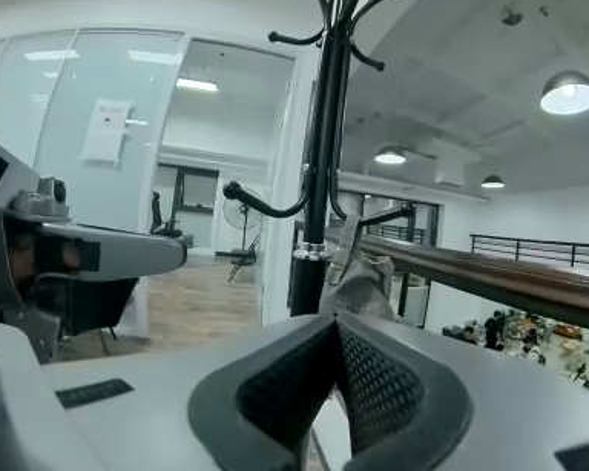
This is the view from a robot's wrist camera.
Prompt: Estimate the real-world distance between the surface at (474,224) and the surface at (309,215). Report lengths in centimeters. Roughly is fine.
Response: 702

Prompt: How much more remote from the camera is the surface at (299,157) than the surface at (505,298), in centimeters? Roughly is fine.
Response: 137

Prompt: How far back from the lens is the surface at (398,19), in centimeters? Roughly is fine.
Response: 82

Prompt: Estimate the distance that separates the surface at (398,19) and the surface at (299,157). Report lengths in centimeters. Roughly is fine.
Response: 112

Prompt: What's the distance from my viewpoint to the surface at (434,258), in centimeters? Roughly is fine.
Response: 47

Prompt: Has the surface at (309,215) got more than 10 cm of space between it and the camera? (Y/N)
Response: Y

